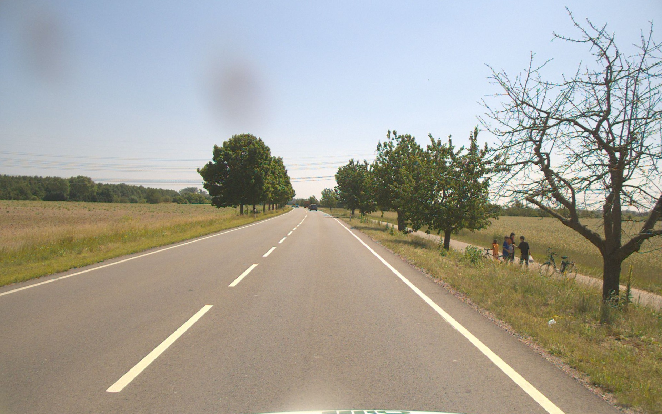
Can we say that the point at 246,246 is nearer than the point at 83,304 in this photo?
No

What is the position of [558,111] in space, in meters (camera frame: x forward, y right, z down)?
(11.28, 4.51, -1.78)

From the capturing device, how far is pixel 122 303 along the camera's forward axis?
333 inches

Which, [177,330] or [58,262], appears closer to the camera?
[177,330]

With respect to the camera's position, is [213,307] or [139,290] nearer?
[213,307]

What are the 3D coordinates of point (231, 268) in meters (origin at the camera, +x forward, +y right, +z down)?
(13.26, -2.49, 1.48)

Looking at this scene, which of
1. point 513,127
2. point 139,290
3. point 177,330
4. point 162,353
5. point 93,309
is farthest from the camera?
point 513,127

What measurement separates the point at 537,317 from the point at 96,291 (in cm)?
726

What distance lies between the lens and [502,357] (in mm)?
5660

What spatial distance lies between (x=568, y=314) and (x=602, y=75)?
4.14 meters

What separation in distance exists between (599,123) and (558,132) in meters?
1.22

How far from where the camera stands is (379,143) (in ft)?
133

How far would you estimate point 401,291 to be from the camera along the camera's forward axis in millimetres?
10103

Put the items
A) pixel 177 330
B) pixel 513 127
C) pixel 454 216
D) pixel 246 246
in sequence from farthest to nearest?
pixel 454 216 > pixel 246 246 > pixel 513 127 > pixel 177 330

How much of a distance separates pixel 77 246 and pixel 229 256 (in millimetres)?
5520

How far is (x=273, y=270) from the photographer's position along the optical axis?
1309 cm

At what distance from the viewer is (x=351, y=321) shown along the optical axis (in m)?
7.46

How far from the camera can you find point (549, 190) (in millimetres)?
11345

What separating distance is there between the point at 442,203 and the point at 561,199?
44.9 ft

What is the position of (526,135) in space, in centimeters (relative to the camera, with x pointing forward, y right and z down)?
(1260, 430, -146)

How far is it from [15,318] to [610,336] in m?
7.67

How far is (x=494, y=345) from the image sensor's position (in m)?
6.22

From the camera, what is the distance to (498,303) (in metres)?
9.01
